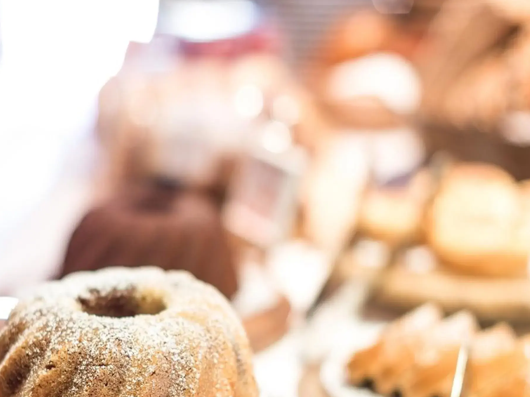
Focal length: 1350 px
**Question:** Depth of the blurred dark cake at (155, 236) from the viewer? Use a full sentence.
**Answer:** Measured from the camera, the blurred dark cake at (155, 236) is 124.5 cm away.

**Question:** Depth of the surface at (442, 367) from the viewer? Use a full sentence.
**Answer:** Measured from the camera, the surface at (442, 367) is 107.1 cm away.

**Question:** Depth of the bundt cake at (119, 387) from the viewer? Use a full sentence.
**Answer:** Measured from the camera, the bundt cake at (119, 387) is 87.5 cm away.

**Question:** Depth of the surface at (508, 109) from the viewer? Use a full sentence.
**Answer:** Measured from the camera, the surface at (508, 109) is 157.6 cm away.

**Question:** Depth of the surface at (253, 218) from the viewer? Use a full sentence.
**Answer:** Measured from the camera, the surface at (253, 218) is 148.5 cm away.

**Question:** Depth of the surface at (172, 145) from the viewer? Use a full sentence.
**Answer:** Measured from the camera, the surface at (172, 145) is 155.3 cm away.

